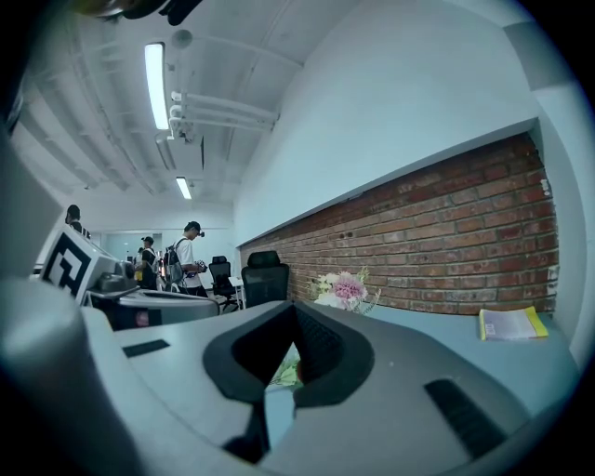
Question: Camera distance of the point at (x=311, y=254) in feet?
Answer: 4.1

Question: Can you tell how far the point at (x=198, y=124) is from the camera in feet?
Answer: 5.5

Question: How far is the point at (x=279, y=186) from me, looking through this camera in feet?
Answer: 4.9

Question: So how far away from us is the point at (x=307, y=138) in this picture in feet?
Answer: 3.4

